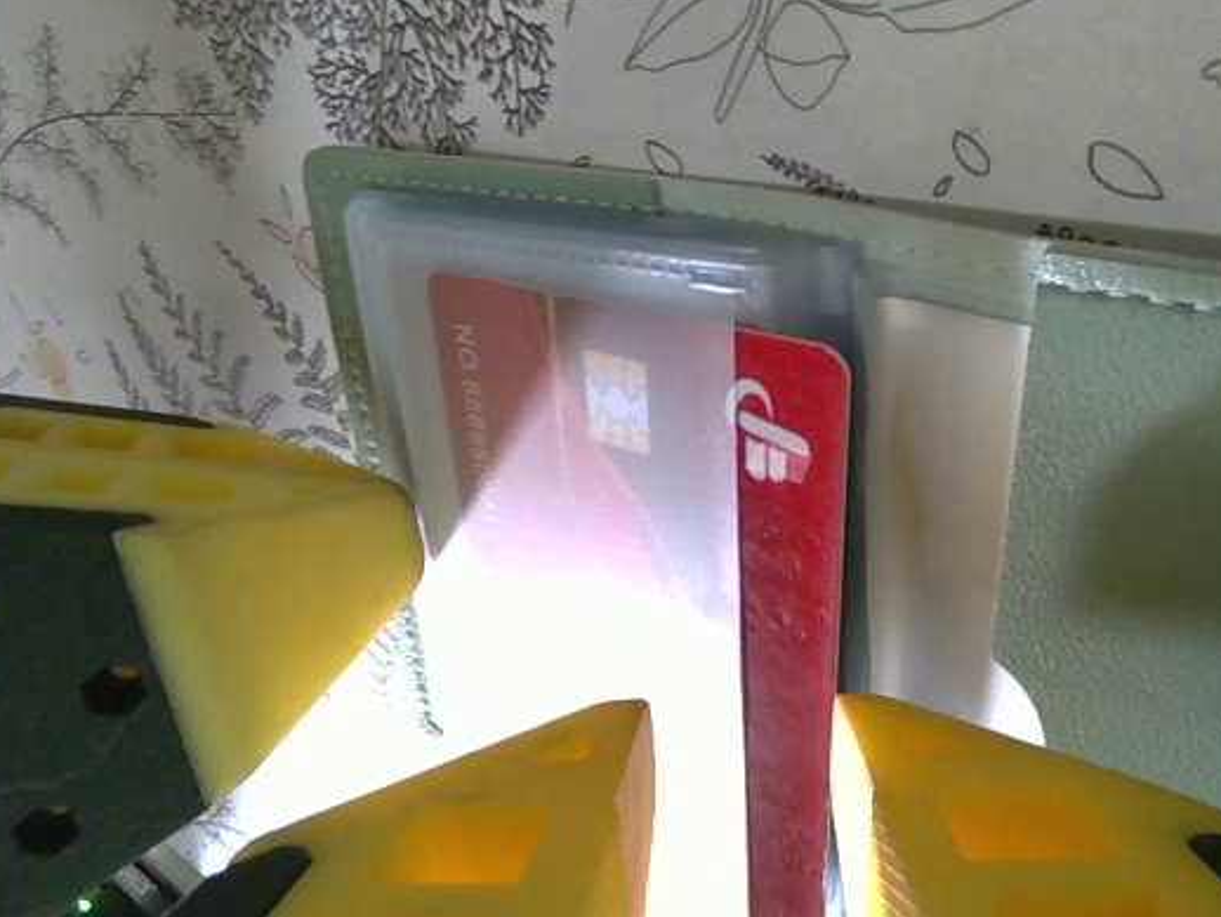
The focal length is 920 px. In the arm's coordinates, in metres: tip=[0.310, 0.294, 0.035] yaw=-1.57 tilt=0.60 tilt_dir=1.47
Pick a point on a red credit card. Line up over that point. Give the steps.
Red credit card: at (790, 401)
Going straight down, the gripper lands at: (788, 693)
Gap right in the picture ≈ 0.000 m
Gap up in the picture ≈ 0.035 m
Picture right, in the arm's axes = (cos(yaw), sin(yaw)) = (cos(-1.57), sin(-1.57)) = (0.001, -1.000)
Picture up, in the arm's axes = (-sin(yaw), cos(yaw)) = (1.000, 0.001)
Move = gap right × picture right + gap up × picture up = 0.000 × (0.001, -1.000) + 0.035 × (1.000, 0.001) = (0.035, 0.000) m
Target = tip + move = (0.310, 0.294) + (0.035, 0.000) = (0.345, 0.294) m
Length of the move = √(0.035² + 0.000²) = 0.035 m
Lined up before moving (within 0.02 m)? 0.035 ≥ 0.02, so no
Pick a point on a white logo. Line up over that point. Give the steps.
White logo: at (776, 456)
Going straight down, the gripper lands at: (788, 693)
Gap right in the picture ≈ -0.002 m
Gap up in the picture ≈ 0.029 m
Picture right, in the arm's axes = (cos(yaw), sin(yaw)) = (cos(-1.57), sin(-1.57)) = (0.001, -1.000)
Picture up, in the arm's axes = (-sin(yaw), cos(yaw)) = (1.000, 0.001)
Move = gap right × picture right + gap up × picture up = -0.002 × (0.001, -1.000) + 0.029 × (1.000, 0.001) = (0.029, 0.002) m
Target = tip + move = (0.310, 0.294) + (0.029, 0.002) = (0.339, 0.296) m
Length of the move = √(0.029² + 0.002²) = 0.029 m
Lined up before moving (within 0.02 m)? 0.029 ≥ 0.02, so no
